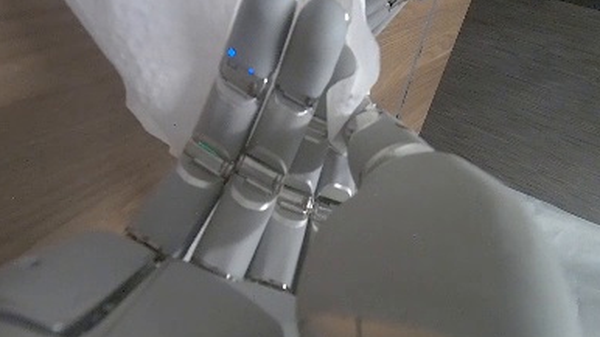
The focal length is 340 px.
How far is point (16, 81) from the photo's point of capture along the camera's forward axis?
13.1cm

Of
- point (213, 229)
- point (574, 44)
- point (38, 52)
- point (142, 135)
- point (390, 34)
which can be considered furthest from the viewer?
point (574, 44)

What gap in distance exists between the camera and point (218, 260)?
0.095 metres

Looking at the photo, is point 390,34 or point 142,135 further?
point 390,34

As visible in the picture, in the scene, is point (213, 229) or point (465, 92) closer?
point (213, 229)

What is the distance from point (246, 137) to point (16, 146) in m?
0.102

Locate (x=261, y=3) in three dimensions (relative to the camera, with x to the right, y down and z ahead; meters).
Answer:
(-0.011, -0.042, 0.101)

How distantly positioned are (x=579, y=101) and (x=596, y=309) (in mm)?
1111

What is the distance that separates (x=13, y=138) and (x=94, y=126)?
0.032m

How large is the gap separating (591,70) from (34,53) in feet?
5.640

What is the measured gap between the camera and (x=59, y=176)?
157mm

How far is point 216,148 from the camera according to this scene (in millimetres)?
107

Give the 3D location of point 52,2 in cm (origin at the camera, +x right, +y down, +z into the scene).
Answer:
(-9.3, -5.7, 13.2)

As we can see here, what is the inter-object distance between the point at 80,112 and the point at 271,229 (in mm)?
108

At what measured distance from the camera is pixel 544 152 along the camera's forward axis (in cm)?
150.5

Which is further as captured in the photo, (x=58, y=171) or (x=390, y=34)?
(x=390, y=34)

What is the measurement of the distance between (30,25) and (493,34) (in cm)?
166.1

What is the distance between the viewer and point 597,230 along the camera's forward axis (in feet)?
2.444

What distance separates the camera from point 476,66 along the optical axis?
152.6 cm

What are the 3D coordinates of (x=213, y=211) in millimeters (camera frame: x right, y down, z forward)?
(-26, 12, 101)

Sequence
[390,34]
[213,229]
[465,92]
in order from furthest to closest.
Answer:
1. [465,92]
2. [390,34]
3. [213,229]

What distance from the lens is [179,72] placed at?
140 millimetres

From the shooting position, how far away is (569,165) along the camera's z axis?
4.867 feet
